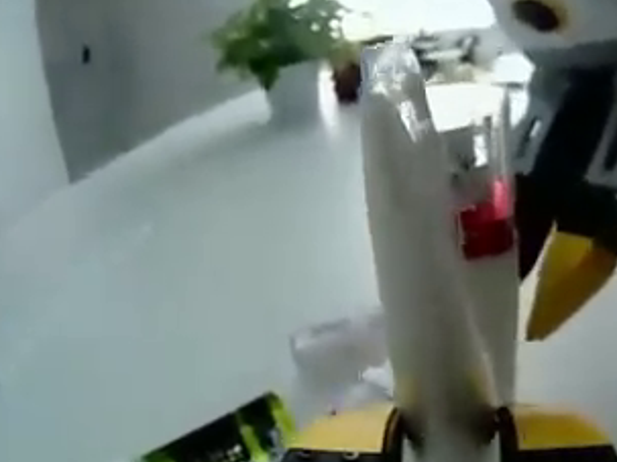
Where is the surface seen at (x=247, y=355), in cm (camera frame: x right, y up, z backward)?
(-4.6, -8.5, -29.4)

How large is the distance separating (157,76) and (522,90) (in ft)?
7.689

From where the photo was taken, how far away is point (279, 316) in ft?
1.068

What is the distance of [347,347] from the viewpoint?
0.242 metres

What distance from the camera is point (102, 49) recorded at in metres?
2.522

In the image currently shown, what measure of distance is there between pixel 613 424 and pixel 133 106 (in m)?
2.998

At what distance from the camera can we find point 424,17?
2.004m

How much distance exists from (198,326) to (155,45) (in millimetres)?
2607

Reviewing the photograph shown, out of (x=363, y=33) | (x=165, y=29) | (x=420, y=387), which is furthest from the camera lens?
(x=165, y=29)

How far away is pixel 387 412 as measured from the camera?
0.107 metres

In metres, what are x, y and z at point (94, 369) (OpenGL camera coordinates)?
(-0.186, -0.111, -0.318)

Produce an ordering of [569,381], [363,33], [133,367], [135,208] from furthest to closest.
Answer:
[363,33] > [135,208] > [133,367] > [569,381]

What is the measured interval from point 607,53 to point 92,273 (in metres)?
0.537

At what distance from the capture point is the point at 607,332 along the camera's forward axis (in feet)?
0.699

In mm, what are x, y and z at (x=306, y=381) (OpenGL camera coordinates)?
(-5, -92, -257)

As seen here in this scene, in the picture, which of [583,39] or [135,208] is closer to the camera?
[583,39]

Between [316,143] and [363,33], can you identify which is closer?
[316,143]

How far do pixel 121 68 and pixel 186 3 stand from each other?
63.0 cm

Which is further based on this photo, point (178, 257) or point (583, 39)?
point (178, 257)

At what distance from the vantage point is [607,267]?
5.21 inches

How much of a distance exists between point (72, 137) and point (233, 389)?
3.235 m

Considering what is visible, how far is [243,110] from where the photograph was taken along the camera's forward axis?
4.192 feet

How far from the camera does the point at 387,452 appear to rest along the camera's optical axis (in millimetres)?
89
